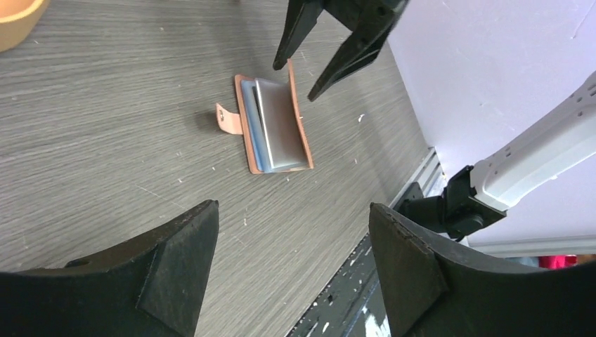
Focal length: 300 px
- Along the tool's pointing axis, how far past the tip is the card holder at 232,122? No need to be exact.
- ~14 centimetres
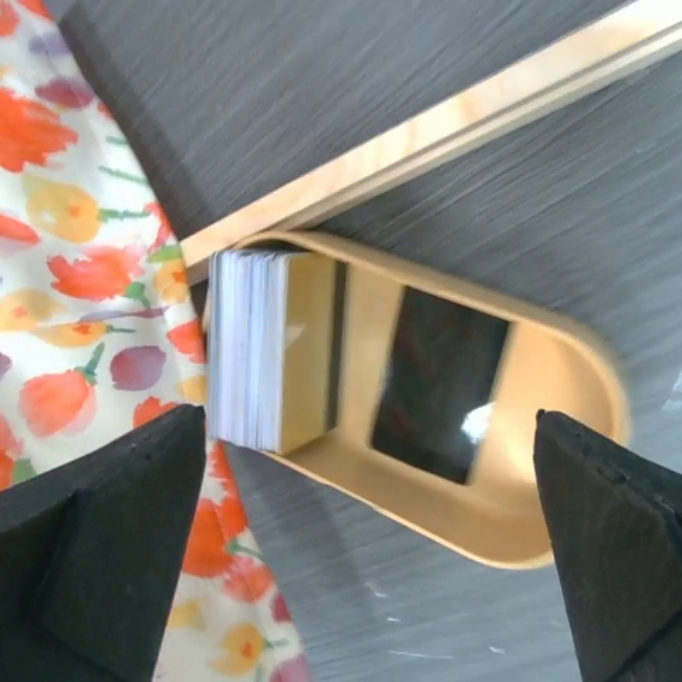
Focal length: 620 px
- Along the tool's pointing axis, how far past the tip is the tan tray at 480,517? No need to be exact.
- ~4 centimetres
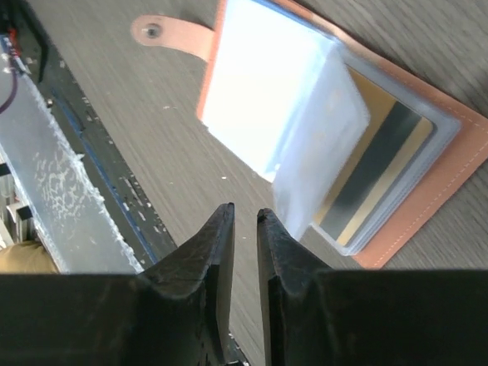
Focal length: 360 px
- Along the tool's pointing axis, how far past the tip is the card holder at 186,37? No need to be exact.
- ~13 centimetres
